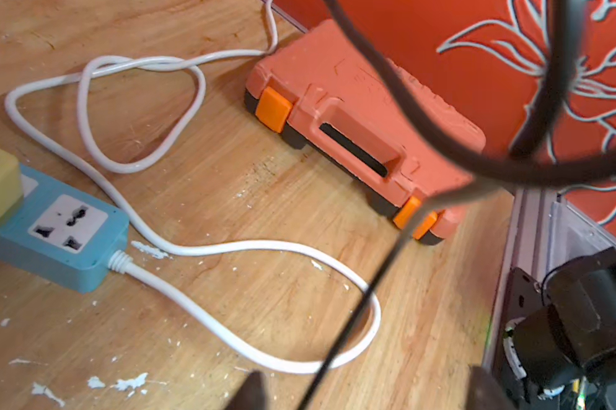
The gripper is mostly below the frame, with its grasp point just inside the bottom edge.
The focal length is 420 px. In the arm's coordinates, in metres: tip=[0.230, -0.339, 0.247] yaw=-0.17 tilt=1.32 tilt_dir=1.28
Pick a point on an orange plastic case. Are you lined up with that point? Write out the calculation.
Orange plastic case: pixel (318, 96)
Spot straight below the gripper: below the picture
Gap right in the picture: about 0.031 m
Gap up in the picture: about 0.335 m
Picture right, in the arm's axes = (cos(yaw), sin(yaw)) = (cos(-0.17), sin(-0.17)) = (0.986, -0.169)
Picture up, in the arm's axes = (-sin(yaw), cos(yaw)) = (0.169, 0.986)
Move = gap right * picture right + gap up * picture up = 0.031 * (0.986, -0.169) + 0.335 * (0.169, 0.986) = (0.087, 0.325) m
Goal = tip + move = (0.230, -0.339) + (0.087, 0.325) = (0.317, -0.014) m
Distance to move = sqrt(0.087^2 + 0.325^2) = 0.336 m
Lined up (within 0.02 m)? 0.336 >= 0.02, so no
